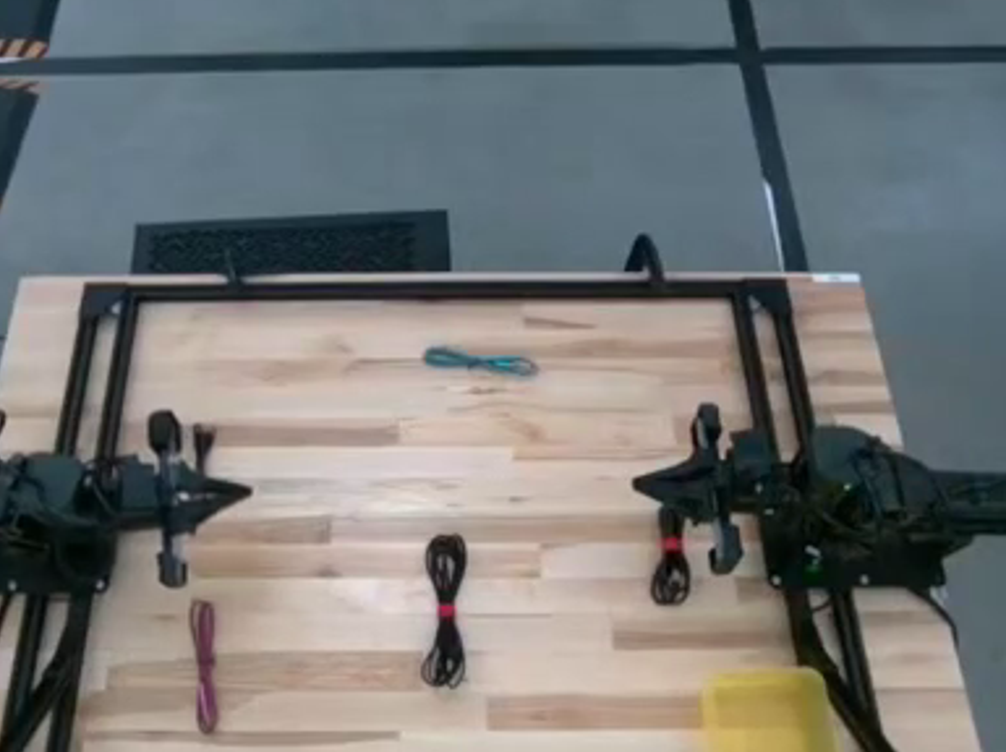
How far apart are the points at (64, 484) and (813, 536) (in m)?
0.789
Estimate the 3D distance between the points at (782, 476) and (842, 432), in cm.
8.3
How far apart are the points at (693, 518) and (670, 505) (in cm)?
2.7
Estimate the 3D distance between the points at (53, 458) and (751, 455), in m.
0.669
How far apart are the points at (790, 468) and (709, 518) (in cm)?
9.8
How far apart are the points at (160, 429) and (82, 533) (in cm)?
13.2
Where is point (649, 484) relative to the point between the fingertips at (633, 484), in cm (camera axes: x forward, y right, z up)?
-1.0, 1.4, 0.1
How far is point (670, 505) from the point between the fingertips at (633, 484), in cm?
4.4
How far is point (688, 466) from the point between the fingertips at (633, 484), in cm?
6.0
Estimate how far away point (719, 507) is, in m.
0.852
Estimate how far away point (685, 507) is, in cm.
88.0
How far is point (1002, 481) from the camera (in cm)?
85.3
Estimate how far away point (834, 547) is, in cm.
90.6
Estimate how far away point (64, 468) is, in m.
0.787
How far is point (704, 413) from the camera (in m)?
0.894
